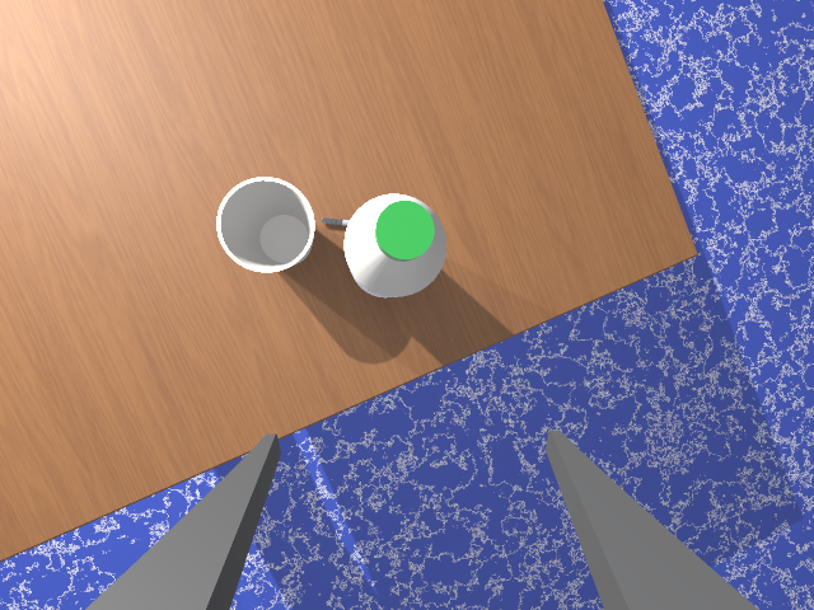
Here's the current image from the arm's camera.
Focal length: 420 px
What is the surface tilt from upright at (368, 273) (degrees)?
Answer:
27
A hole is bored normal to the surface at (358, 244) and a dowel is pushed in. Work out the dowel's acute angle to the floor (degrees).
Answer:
27
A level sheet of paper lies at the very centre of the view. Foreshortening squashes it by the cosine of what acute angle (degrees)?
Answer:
6
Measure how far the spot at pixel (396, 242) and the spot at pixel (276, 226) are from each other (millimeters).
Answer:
228
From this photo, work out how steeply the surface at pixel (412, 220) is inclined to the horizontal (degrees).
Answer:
0
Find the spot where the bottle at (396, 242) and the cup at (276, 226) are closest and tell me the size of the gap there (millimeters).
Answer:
28
